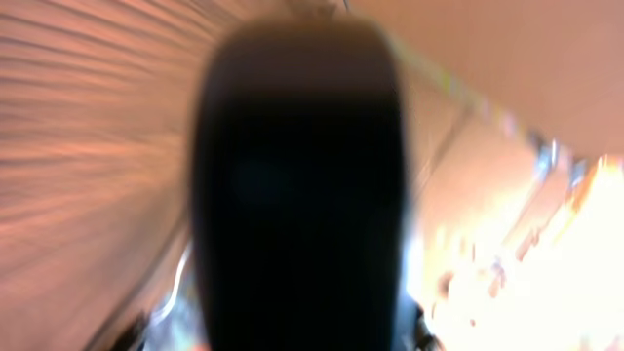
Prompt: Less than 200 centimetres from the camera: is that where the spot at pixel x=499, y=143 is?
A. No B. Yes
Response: B

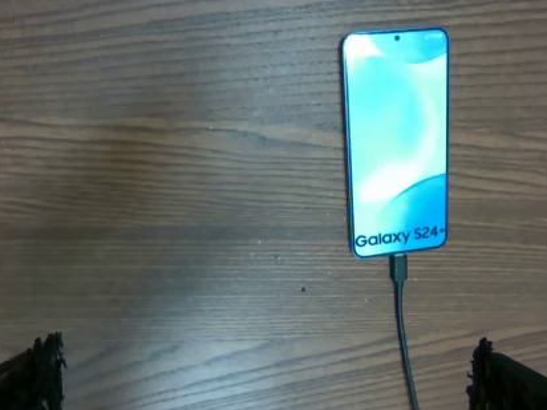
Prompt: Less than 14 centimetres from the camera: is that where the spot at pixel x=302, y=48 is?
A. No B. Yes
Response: A

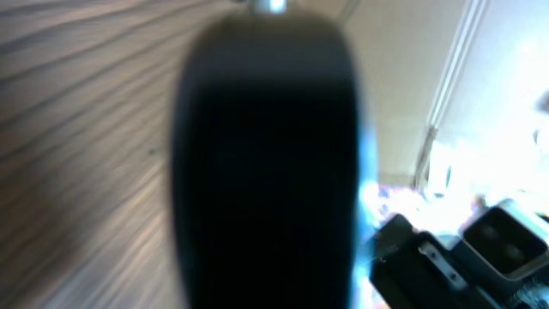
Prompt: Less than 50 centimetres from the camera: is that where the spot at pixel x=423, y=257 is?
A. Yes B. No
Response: A

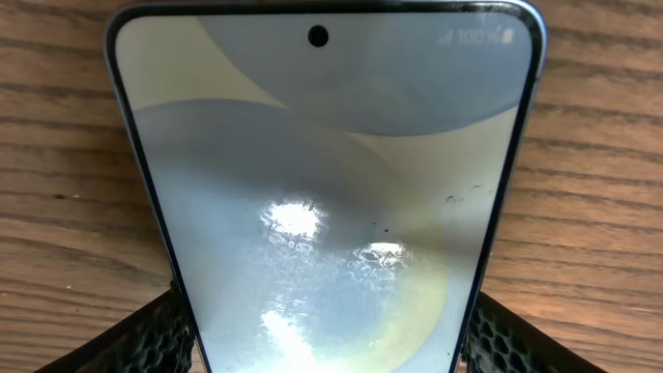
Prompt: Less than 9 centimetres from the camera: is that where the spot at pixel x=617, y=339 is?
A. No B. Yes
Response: A

